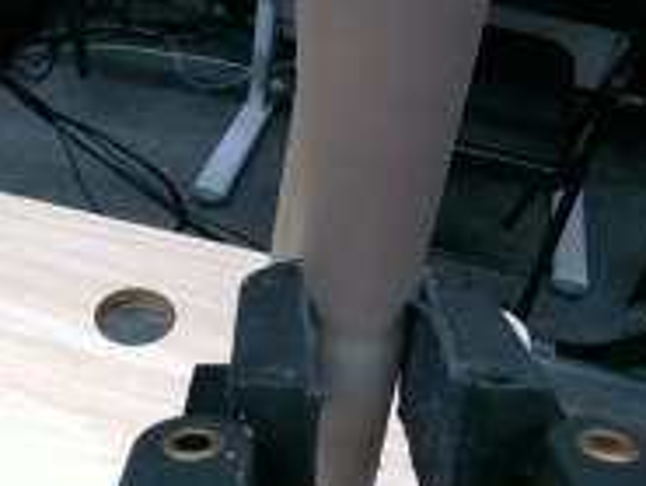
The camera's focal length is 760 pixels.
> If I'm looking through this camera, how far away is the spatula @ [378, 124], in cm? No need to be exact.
8 cm
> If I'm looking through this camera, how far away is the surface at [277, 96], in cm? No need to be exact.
190 cm
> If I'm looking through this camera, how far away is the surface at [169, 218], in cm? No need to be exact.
159 cm
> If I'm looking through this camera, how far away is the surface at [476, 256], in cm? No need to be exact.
159 cm
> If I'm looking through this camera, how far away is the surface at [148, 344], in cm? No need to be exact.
47 cm
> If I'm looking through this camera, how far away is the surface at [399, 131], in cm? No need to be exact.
8 cm
